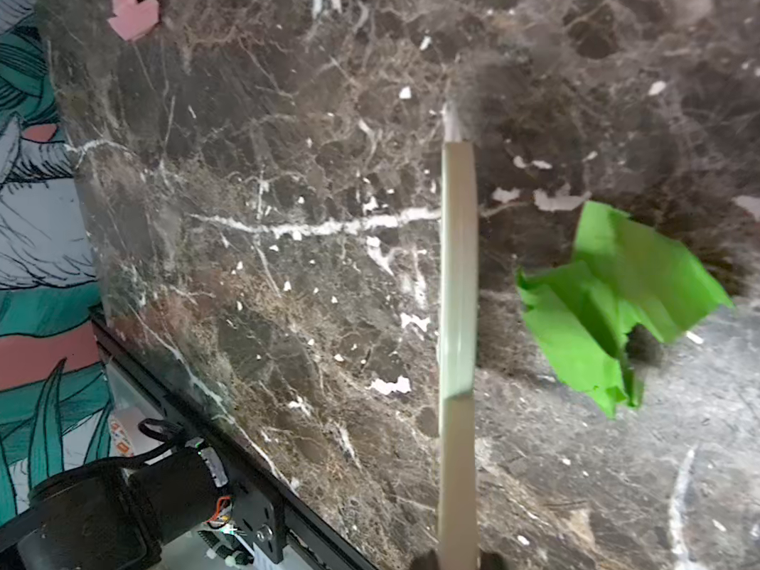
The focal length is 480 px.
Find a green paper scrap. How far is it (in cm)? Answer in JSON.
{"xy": [635, 278], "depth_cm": 14.7}
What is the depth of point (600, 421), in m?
0.181
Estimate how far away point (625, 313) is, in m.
0.150
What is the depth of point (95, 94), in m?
0.408
